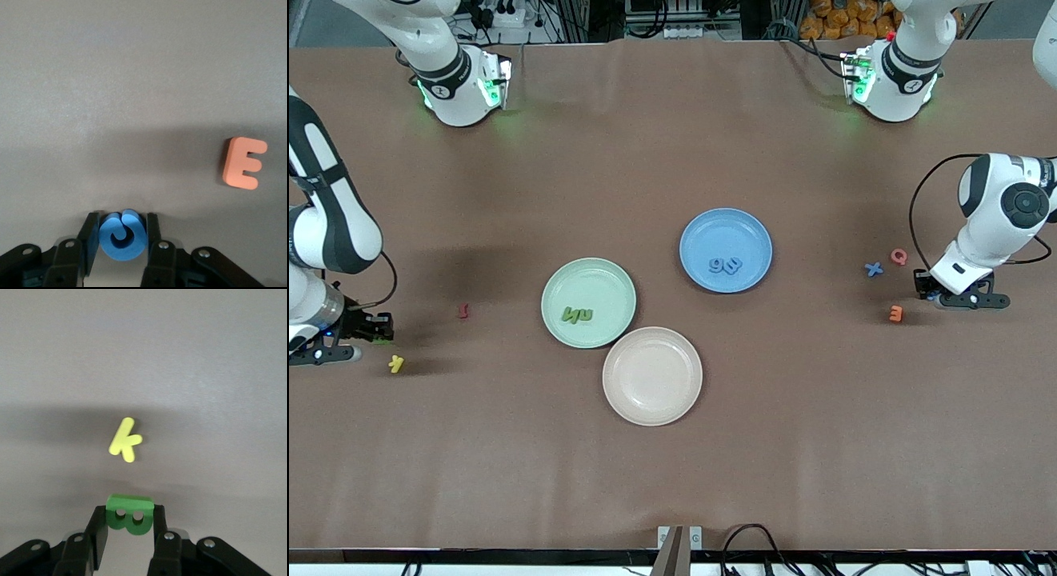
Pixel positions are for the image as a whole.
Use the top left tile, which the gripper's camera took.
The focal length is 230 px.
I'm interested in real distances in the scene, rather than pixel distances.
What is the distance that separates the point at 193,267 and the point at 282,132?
0.103 meters

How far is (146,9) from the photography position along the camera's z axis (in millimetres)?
148

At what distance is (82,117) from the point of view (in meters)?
0.154

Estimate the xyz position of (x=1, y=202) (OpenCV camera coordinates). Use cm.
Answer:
(-10.1, 4.2, 16.0)

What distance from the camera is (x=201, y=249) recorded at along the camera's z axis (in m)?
0.112

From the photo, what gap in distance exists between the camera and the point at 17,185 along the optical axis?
0.159 m

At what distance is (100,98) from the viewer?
0.503 ft

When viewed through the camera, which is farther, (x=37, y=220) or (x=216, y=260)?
(x=37, y=220)

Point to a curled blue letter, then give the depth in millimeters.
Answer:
[122,237], 148 millimeters

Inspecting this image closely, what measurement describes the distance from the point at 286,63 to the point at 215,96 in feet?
0.159

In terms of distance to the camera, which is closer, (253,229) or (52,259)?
(52,259)

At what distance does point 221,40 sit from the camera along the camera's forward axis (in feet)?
0.486

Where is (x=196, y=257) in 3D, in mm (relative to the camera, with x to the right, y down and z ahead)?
(25, 53, 107)

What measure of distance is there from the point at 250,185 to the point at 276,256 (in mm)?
56

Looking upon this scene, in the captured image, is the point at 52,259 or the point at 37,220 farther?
the point at 37,220

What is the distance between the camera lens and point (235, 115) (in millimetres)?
151

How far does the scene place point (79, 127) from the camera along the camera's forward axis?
0.155m

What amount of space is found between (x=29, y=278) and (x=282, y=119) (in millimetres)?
167
